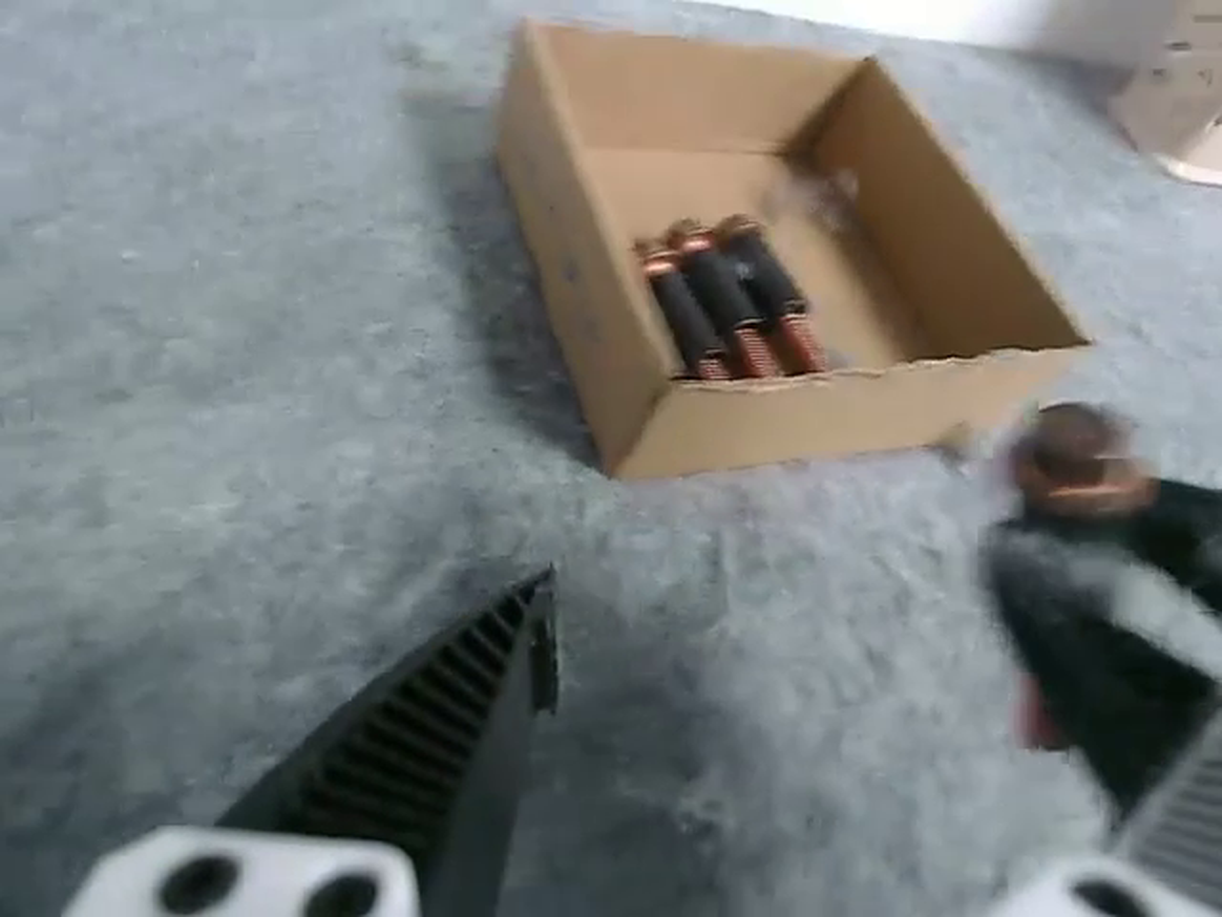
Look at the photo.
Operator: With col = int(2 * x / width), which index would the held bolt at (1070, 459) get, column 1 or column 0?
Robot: column 1
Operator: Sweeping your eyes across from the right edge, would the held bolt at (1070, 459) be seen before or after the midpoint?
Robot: before
